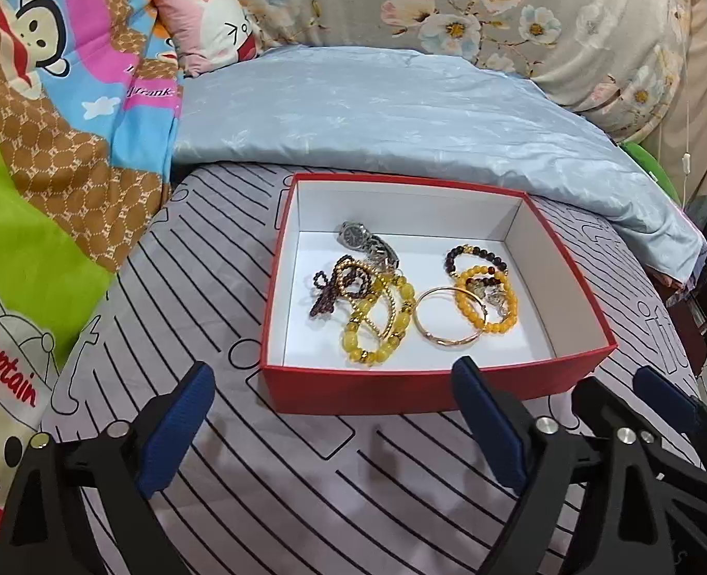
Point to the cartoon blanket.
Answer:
(3, 369)

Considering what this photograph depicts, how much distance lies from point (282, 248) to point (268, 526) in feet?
0.580

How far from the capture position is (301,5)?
2.392 ft

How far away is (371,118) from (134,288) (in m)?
0.400

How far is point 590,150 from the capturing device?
0.575 meters

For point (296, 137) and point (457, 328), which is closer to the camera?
point (457, 328)

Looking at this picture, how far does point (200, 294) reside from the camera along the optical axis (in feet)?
0.786

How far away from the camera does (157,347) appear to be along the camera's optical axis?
203 millimetres

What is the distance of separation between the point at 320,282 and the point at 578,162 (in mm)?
573

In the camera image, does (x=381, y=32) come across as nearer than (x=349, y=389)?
No

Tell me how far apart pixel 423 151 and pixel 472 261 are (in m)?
0.171

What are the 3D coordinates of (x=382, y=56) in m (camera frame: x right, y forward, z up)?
(0.108, 0.825, 0.736)

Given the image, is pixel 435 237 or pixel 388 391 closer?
pixel 388 391

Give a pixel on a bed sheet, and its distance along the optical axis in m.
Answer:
[278, 478], 0.161 m

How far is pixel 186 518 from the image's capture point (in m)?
0.133

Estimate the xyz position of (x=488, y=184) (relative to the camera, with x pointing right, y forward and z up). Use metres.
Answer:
(0.185, 0.391, 0.137)

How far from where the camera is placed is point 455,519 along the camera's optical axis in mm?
151

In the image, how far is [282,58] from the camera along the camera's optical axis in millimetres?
753

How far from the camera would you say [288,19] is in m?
0.771
